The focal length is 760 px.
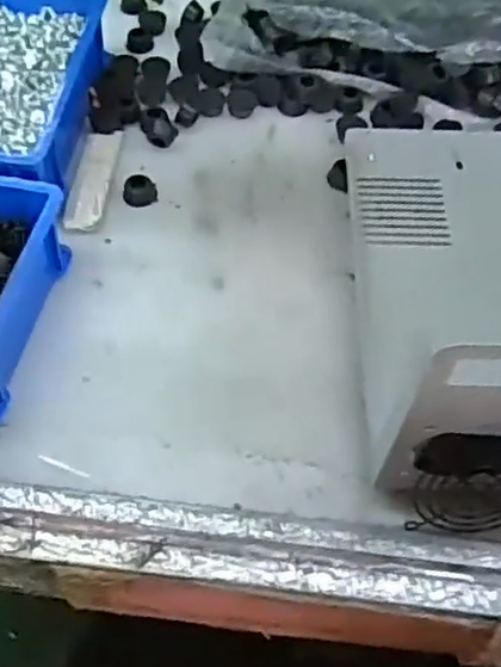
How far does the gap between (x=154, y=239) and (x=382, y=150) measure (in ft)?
0.573

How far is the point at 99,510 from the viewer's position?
0.425m

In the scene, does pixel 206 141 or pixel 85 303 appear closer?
pixel 85 303

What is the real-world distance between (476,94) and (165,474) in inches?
14.85

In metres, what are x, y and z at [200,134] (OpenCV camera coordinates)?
(-0.038, -0.154, 0.583)

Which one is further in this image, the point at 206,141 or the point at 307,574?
the point at 206,141

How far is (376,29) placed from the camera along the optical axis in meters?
0.574

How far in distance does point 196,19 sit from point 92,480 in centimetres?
41.1

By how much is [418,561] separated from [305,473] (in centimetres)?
7.6

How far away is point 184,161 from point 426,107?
0.194 meters

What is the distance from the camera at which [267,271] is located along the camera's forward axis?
518mm

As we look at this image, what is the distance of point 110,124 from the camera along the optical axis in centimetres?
57.7

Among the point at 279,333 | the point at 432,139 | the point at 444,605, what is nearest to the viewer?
the point at 444,605

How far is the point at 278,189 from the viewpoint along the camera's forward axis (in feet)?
1.833

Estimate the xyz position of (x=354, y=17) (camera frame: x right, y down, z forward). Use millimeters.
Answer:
(80, -241, 572)

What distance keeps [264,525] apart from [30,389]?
163 mm

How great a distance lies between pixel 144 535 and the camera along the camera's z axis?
1.374ft

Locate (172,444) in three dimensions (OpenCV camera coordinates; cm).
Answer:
(-4.6, 6.4, 45.0)

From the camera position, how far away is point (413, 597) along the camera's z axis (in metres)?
0.406

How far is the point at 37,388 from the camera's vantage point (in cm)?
46.5

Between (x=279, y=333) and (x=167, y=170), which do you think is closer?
(x=279, y=333)

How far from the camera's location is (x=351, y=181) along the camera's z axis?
52.7 cm

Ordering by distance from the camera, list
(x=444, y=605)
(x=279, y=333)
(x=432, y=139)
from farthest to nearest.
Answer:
(x=432, y=139) > (x=279, y=333) > (x=444, y=605)
